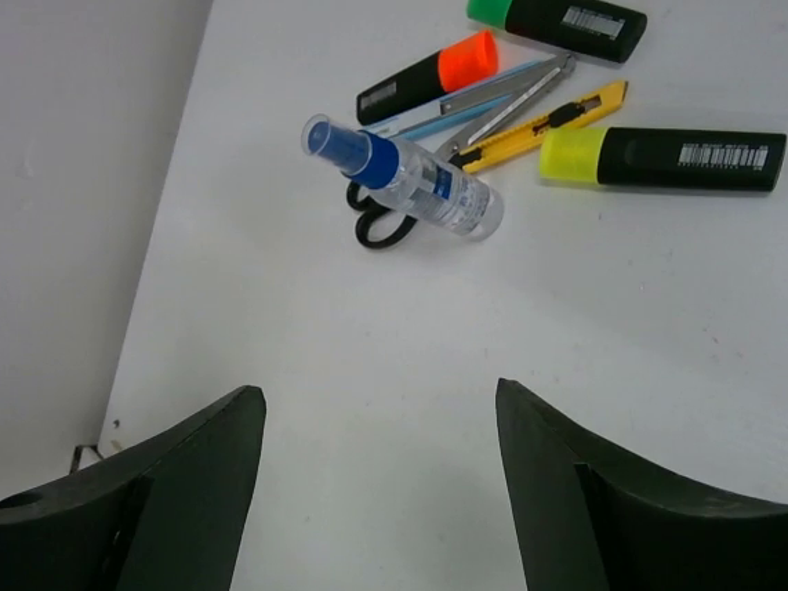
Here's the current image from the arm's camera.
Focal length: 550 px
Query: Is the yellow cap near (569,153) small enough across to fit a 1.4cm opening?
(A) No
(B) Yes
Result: (A) No
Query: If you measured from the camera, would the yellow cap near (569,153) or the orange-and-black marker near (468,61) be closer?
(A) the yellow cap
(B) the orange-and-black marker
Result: (A) the yellow cap
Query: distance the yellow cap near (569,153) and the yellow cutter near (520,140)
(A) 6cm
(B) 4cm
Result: (B) 4cm
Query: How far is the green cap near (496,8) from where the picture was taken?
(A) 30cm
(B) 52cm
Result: (A) 30cm
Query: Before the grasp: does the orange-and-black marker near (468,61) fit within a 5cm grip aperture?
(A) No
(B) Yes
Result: (B) Yes
